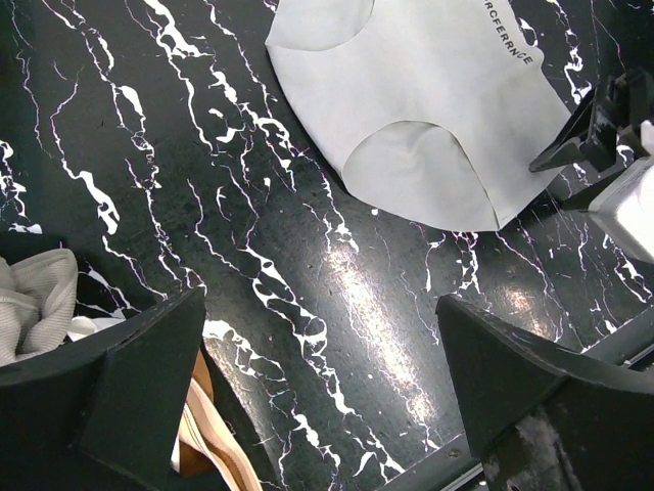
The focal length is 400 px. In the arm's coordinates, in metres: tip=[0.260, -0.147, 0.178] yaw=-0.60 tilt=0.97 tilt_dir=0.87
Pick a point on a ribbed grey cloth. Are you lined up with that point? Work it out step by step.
Ribbed grey cloth: pixel (39, 285)
Where the gripper would land if lowered straight down: (294, 294)
Error right in the image ≈ -0.174 m
Error up in the image ≈ 0.005 m
Image right, in the arm's axes = (cos(yaw), sin(yaw)) = (cos(-0.60), sin(-0.60)) = (0.825, -0.565)
Image up, in the arm's axes = (-sin(yaw), cos(yaw)) = (0.565, 0.825)
Move = error right · image right + error up · image up = -0.174 · (0.825, -0.565) + 0.005 · (0.565, 0.825) = (-0.141, 0.102) m
Goal = tip + move = (0.260, -0.147) + (-0.141, 0.102) = (0.119, -0.045) m
Length of the move = √((-0.141)² + 0.102²) = 0.174 m
Lined up (within 0.02 m)? 0.174 ≥ 0.02, so no
